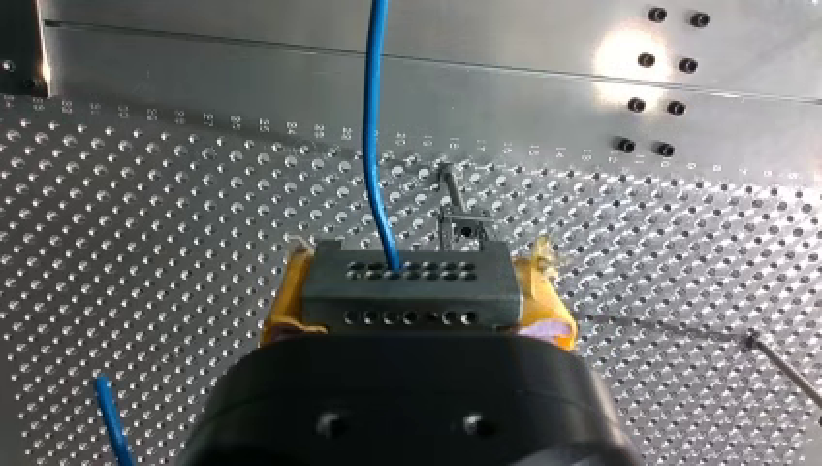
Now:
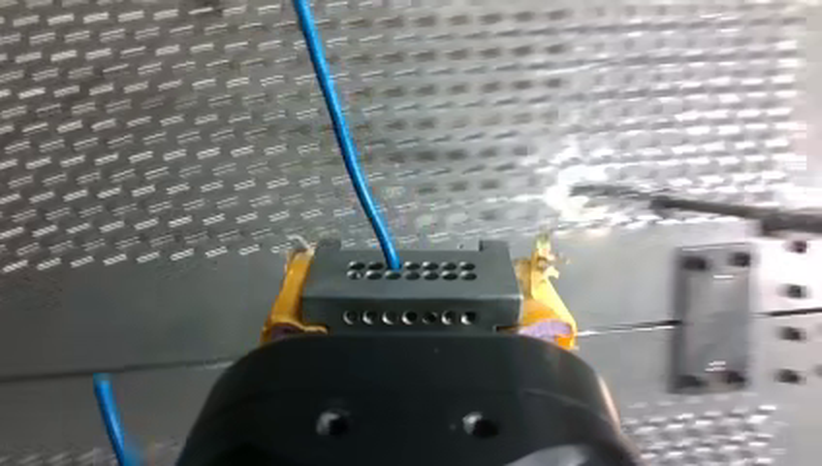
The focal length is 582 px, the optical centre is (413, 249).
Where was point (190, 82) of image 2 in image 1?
out of view
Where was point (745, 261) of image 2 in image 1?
out of view
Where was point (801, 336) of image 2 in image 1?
out of view
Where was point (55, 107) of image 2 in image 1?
out of view
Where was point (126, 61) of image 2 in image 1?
out of view
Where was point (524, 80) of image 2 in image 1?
out of view
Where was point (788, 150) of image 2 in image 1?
out of view
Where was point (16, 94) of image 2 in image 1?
out of view
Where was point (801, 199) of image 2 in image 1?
out of view
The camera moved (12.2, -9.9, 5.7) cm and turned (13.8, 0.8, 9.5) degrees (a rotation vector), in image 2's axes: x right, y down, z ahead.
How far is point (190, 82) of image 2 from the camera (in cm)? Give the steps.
Match in image 1: out of view, so can't triangulate
Depth ≈ 36.3 cm
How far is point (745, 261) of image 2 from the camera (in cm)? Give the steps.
Match in image 1: out of view, so can't triangulate
Depth ≈ 40.2 cm
